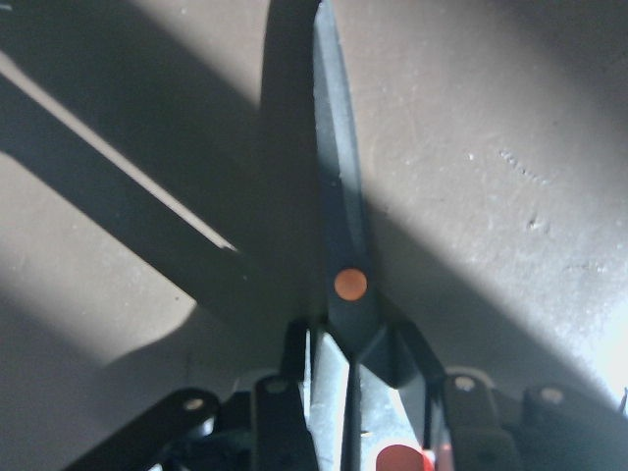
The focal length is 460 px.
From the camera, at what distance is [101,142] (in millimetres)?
138

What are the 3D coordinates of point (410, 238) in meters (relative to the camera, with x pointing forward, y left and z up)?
(0.141, -0.027, -0.001)

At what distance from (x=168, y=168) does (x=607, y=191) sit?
13.2 cm

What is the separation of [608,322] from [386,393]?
7.4 centimetres

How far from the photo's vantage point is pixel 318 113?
0.129m

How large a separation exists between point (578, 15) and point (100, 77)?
0.444 ft

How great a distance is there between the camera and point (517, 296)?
0.144m

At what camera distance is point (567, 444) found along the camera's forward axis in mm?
93

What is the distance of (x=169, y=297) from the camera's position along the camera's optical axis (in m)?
0.150

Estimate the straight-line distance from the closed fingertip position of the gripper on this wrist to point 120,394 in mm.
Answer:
84

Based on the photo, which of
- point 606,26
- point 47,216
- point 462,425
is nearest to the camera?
point 462,425

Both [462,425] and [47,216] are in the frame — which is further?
[47,216]

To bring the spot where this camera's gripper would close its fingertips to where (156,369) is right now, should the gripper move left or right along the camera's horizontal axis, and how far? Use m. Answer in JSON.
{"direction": "left", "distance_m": 0.068}

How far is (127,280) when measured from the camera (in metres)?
0.149

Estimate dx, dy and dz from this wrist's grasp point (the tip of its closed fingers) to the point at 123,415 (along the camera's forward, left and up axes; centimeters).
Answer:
(0.2, 8.2, -2.5)

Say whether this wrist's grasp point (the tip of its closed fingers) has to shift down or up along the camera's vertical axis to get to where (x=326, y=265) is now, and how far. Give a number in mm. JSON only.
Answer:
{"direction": "up", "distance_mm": 29}

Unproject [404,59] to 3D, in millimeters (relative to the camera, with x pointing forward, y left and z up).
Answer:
(128, -23, 49)

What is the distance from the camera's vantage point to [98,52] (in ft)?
0.432

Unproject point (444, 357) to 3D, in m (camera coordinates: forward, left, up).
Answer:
(0.150, -0.040, -0.041)

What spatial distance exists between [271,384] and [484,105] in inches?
3.76

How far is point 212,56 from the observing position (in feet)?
0.429

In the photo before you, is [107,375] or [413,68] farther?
[107,375]

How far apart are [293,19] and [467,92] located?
0.053 metres

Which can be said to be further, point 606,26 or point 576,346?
point 576,346

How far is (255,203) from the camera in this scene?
0.141m

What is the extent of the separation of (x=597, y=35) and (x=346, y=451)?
14.3 cm

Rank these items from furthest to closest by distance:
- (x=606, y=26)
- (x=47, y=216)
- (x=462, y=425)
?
(x=47, y=216), (x=606, y=26), (x=462, y=425)
